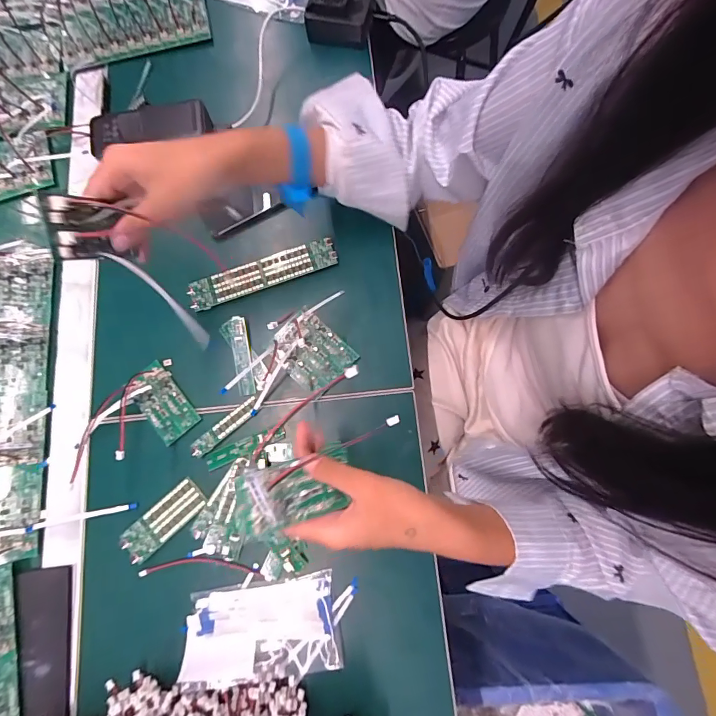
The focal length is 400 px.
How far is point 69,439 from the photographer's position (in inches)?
17.13

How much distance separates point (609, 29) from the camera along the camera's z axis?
8.55 inches

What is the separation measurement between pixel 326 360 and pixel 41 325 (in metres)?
0.32

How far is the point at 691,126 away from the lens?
0.670 ft

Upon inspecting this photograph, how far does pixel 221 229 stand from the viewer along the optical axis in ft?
1.50

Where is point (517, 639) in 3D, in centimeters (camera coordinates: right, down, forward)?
(22.9, 40.4, 57.2)

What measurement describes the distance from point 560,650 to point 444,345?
45.0cm

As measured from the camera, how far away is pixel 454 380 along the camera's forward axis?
0.53 metres

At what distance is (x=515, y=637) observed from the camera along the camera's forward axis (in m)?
0.57

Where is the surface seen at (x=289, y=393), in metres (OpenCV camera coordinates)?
(-0.073, 0.038, 0.426)

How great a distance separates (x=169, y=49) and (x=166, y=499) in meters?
0.55

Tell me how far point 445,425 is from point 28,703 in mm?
498

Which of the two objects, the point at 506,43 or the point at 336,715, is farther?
the point at 506,43

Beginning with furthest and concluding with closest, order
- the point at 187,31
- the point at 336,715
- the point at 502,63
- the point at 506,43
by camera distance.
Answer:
the point at 506,43
the point at 187,31
the point at 336,715
the point at 502,63

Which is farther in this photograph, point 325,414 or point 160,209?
point 325,414

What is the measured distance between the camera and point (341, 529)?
0.27m

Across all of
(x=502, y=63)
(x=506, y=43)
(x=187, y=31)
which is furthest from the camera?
(x=506, y=43)

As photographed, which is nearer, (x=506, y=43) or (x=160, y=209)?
(x=160, y=209)

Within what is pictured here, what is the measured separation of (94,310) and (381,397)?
34.7cm

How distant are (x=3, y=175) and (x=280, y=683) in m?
0.62

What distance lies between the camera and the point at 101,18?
1.607 ft

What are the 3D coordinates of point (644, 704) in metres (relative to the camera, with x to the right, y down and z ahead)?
(0.347, 0.420, 0.483)

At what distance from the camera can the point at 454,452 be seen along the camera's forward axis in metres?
0.54
